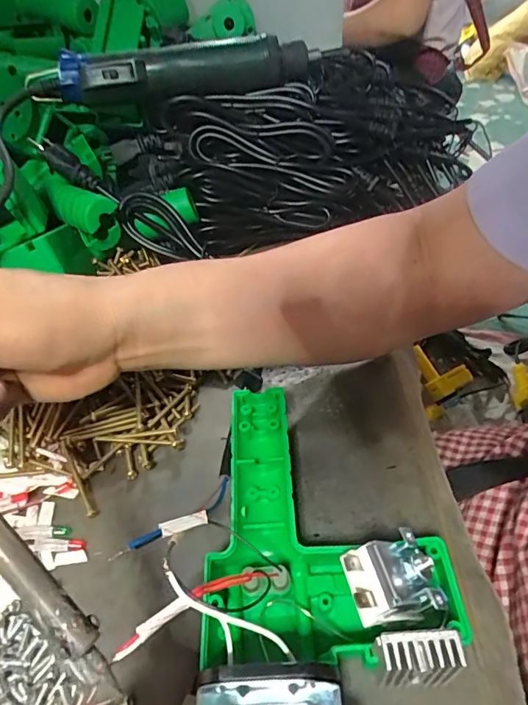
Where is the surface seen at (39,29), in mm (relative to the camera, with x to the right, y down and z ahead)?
(-264, -380, 534)

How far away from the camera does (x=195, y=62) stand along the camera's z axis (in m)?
0.40

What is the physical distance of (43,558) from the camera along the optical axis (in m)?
0.26

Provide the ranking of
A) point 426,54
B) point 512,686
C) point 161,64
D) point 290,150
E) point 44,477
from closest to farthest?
point 512,686, point 44,477, point 161,64, point 290,150, point 426,54

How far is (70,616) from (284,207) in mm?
379

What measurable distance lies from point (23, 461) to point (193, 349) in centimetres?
15.4

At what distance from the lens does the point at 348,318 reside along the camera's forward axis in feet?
0.88

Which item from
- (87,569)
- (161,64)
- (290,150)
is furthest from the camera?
(290,150)

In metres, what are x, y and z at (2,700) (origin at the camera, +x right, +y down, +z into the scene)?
(-0.121, 0.160, 0.210)

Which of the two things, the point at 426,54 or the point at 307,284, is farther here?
the point at 426,54

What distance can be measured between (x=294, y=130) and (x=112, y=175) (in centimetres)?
19.7

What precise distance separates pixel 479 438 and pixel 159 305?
35.2cm

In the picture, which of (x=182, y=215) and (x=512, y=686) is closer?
(x=512, y=686)

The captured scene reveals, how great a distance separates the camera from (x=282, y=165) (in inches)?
17.12

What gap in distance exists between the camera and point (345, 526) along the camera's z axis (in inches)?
10.23

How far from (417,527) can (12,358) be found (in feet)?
0.73

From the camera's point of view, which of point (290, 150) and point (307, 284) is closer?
point (307, 284)

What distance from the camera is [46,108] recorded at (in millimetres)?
424

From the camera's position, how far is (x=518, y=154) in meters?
0.24

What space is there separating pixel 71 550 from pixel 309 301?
0.20 m

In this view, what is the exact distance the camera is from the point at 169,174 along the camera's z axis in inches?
17.78

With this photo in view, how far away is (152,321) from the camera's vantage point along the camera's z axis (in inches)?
8.45

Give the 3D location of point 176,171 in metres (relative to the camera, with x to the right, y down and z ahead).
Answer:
(-0.087, -0.179, 0.451)
